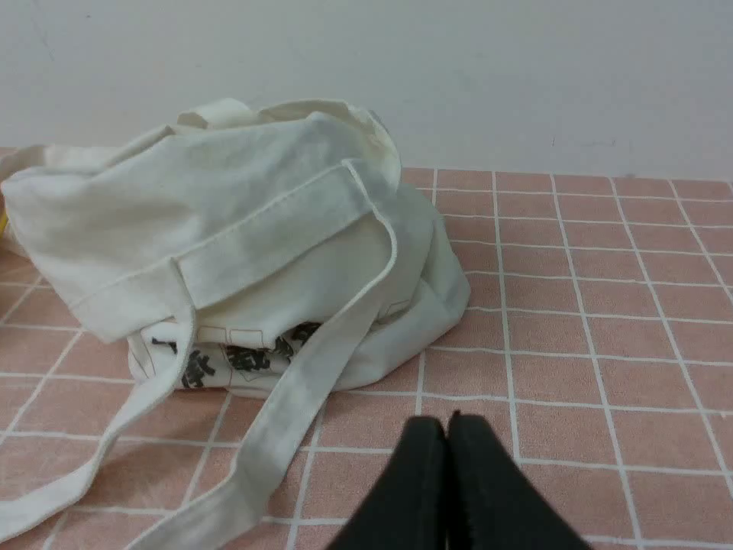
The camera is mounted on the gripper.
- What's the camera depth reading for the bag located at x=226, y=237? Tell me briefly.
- Looks like 28.7 cm.
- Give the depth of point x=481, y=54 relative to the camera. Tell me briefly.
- Maybe 49.9 cm.
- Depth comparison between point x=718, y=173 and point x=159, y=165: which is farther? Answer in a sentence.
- Point x=718, y=173 is further.
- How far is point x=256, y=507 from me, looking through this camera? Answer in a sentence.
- I'd estimate 28.0 cm.
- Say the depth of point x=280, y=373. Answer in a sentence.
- It's 31.5 cm away.
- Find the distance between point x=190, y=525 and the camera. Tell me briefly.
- 27.4 cm from the camera.
